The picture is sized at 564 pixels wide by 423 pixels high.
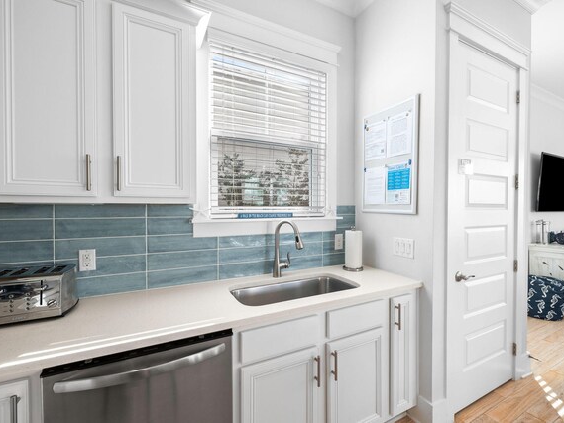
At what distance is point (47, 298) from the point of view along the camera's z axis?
50.3 inches

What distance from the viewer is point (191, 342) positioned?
1.22 metres

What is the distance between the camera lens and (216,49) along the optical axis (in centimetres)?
190

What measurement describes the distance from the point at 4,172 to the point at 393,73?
2.15 metres

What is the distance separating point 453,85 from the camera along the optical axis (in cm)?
182

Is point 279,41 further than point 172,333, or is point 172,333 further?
point 279,41

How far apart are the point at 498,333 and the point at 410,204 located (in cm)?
121

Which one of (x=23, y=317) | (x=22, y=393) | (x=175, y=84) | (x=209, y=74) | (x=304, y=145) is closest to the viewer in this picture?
(x=22, y=393)

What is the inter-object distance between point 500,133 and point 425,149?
2.45 feet

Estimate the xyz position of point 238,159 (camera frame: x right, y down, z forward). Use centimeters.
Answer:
(-28, -34, 202)

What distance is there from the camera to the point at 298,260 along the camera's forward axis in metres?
2.17

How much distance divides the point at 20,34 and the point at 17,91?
224 millimetres

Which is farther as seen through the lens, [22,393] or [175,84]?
[175,84]

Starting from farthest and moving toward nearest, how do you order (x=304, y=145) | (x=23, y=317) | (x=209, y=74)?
(x=304, y=145) > (x=209, y=74) > (x=23, y=317)

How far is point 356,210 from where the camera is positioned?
2.40 m

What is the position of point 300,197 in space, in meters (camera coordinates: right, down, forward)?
(0.14, -0.10, 2.24)

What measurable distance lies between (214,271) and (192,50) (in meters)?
1.23

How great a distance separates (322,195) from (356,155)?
0.44 m

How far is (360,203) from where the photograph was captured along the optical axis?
2345 millimetres

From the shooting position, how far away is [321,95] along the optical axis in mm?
2268

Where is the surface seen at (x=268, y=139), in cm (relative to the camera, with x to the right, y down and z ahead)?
(-9, -50, 209)

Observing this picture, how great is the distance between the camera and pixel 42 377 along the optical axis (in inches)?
39.5
